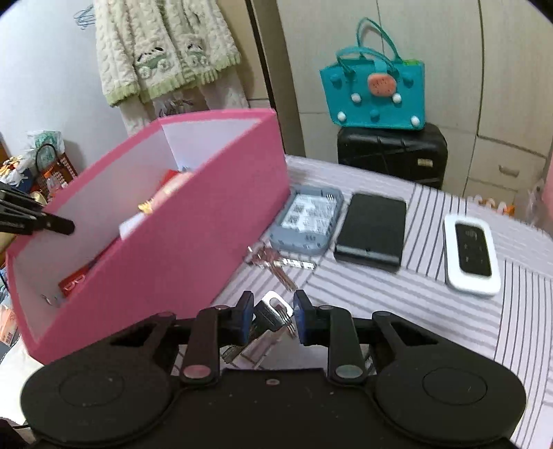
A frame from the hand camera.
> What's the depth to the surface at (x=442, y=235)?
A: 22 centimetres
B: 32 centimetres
A
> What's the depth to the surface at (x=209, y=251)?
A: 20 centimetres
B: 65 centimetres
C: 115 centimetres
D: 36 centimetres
A
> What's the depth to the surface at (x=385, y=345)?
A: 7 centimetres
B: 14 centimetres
A
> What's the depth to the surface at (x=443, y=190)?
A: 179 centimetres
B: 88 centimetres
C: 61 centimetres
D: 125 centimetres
B
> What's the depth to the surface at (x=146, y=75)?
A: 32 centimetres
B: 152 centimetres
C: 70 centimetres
C
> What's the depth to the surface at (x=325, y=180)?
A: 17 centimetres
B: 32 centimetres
B
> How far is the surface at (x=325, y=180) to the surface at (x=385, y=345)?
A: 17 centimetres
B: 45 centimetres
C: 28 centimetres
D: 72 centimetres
C
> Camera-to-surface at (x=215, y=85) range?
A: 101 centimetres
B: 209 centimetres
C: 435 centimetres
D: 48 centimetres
A
